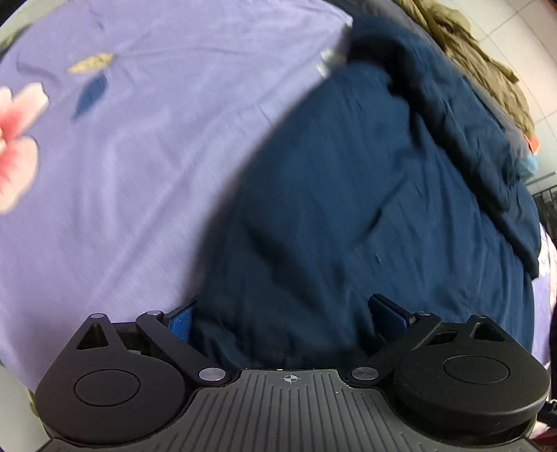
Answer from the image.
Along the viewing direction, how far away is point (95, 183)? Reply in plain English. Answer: In this image, the depth of point (95, 183) is roughly 130 millimetres.
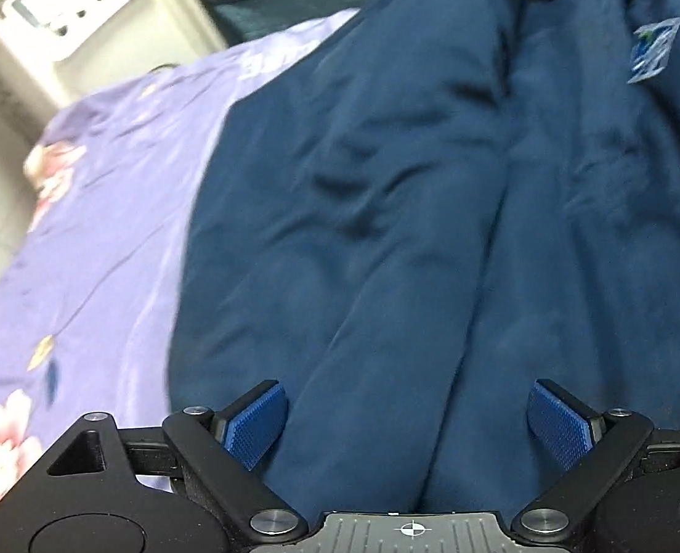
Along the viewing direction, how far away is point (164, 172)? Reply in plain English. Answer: In this image, the depth of point (164, 172) is roughly 474 millimetres.
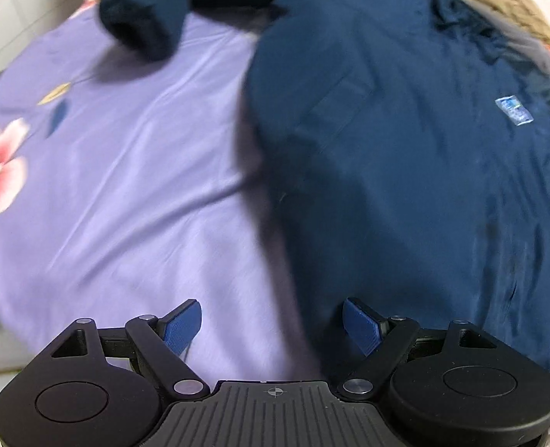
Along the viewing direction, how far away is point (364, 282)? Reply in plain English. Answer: In this image, the depth of point (364, 282) is roughly 156 millimetres.
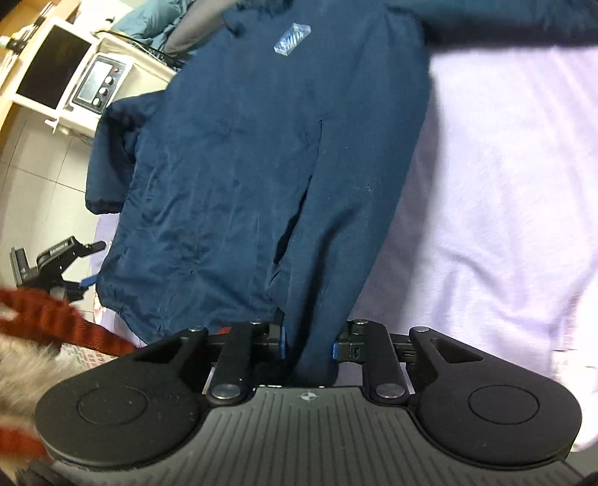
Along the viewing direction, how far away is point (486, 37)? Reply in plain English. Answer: In this image, the depth of point (486, 37) is roughly 175 millimetres.
